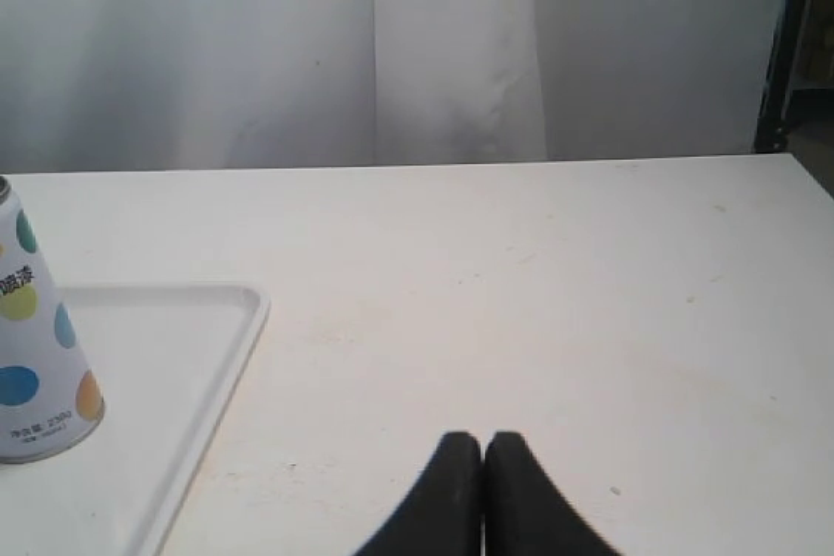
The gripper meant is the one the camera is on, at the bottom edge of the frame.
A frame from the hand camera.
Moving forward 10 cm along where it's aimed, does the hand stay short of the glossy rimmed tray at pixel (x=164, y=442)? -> yep
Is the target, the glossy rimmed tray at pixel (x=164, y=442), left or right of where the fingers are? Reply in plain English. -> The glossy rimmed tray at pixel (x=164, y=442)? left.
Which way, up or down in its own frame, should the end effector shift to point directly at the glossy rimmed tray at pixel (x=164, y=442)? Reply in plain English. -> Go down.
